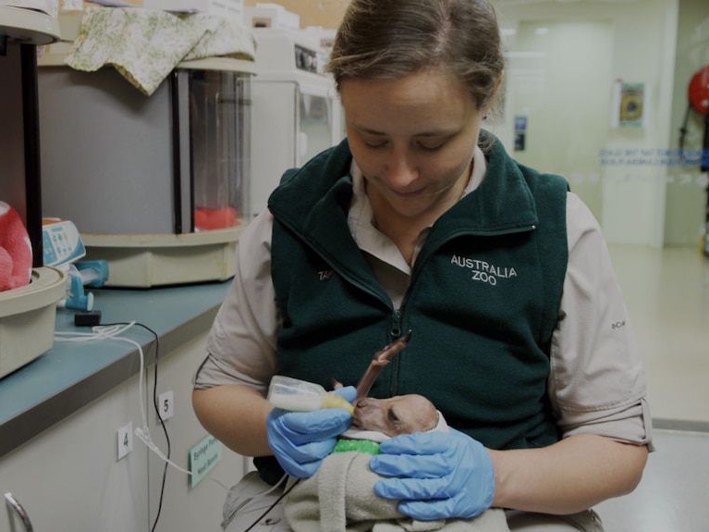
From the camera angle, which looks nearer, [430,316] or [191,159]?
[430,316]

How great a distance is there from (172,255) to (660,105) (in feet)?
7.79

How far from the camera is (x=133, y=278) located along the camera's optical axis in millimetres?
2080

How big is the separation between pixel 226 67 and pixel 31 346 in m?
1.02

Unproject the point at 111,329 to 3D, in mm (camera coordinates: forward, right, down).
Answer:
(1647, -525, 138)

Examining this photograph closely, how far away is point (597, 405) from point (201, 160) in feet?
4.71

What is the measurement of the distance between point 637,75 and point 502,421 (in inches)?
106

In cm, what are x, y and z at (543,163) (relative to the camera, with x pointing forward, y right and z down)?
(358, 88, -48)

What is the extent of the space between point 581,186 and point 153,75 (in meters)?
2.26

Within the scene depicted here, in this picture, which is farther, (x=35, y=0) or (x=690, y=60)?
(x=690, y=60)

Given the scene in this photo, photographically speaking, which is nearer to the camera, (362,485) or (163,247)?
(362,485)

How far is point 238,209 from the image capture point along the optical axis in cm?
243

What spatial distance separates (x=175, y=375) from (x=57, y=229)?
1.46ft

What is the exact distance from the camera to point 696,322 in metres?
3.65

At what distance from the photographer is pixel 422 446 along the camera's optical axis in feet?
3.33

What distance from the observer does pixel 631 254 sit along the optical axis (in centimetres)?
363

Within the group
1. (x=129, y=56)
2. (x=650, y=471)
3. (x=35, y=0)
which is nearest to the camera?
(x=35, y=0)

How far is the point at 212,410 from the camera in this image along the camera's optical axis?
129 cm

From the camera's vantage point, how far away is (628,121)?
11.4ft

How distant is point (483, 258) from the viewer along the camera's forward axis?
1.18 metres

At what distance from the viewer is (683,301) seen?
12.2 ft

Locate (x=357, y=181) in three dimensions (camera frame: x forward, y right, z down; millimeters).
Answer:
(1299, 5, -142)

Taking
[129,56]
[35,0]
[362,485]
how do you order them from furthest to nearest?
[129,56]
[35,0]
[362,485]
